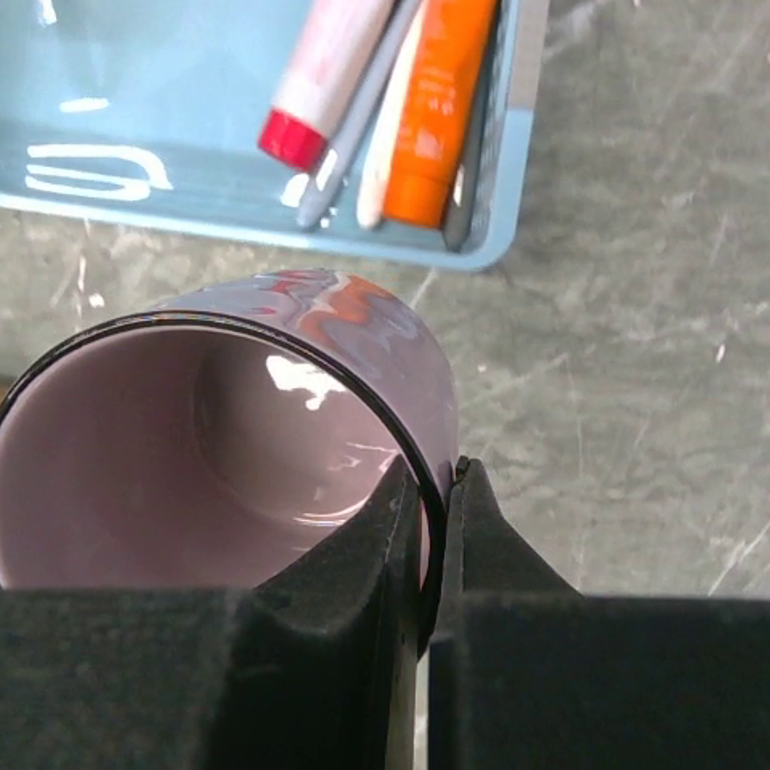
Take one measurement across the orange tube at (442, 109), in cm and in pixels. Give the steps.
Actual size ≈ 2.9 cm
Endpoints: (406, 101), (467, 115)
Apparent size = √((467 − 406)² + (115 − 101)²) = 63 px
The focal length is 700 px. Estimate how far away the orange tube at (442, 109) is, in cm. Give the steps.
Depth = focal length × actual size / apparent size = 700 × 2.9 / 63 = 32.2 cm
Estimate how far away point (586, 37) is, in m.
0.349
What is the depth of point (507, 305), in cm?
36.7
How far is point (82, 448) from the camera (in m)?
0.144
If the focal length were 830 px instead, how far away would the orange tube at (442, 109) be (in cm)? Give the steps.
Depth = focal length × actual size / apparent size = 830 × 2.9 / 63 = 38.2 cm
